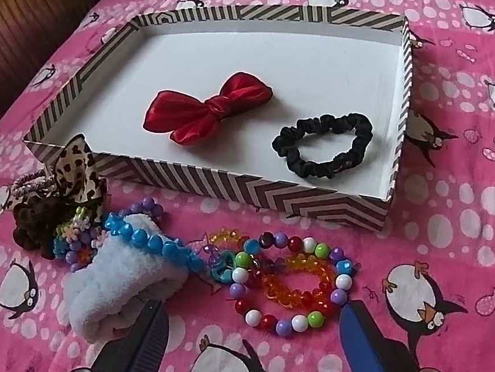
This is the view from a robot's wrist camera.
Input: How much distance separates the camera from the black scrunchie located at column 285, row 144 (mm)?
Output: 255 millimeters
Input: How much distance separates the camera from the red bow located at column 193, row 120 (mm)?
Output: 269 millimeters
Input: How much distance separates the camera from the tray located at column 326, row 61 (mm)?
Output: 314 millimeters
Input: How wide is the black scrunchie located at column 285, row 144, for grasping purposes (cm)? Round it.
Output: 7 centimeters
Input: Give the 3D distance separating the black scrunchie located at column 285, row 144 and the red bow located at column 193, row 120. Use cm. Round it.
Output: 8 centimeters
